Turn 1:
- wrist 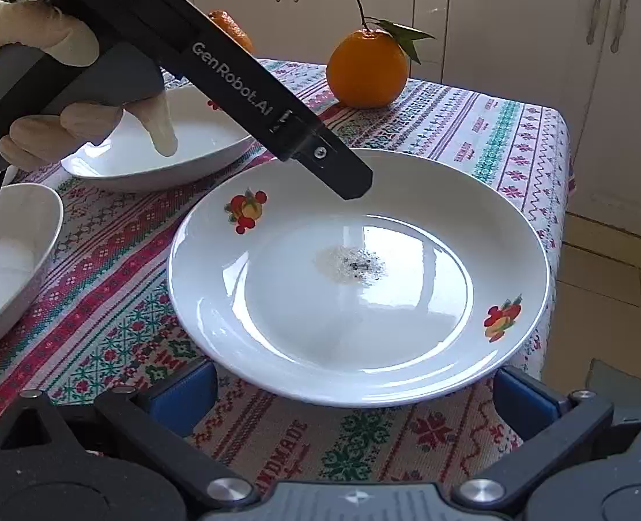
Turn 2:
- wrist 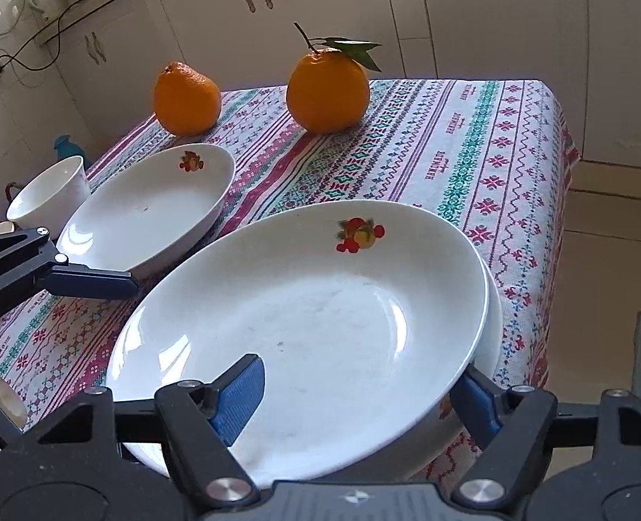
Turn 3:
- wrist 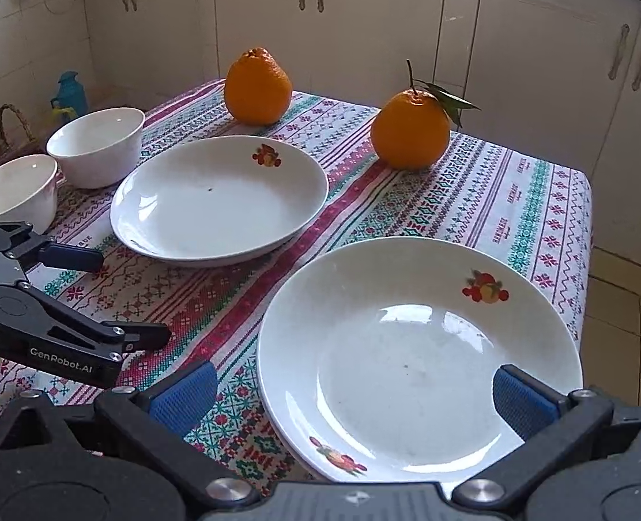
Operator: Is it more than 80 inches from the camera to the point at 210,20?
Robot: no
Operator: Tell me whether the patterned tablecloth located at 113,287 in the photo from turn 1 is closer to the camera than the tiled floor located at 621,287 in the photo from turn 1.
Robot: yes
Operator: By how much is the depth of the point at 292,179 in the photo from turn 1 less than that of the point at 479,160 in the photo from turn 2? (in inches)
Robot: 2.1
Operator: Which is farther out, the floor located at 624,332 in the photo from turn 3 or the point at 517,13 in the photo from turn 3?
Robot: floor located at 624,332 in the photo from turn 3
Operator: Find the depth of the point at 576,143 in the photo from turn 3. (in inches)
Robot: 35.4
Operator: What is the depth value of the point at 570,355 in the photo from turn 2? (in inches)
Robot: 28.3
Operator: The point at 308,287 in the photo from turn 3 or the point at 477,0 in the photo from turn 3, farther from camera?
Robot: point at 477,0 in the photo from turn 3
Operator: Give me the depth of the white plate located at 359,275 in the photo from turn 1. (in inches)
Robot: 8.6
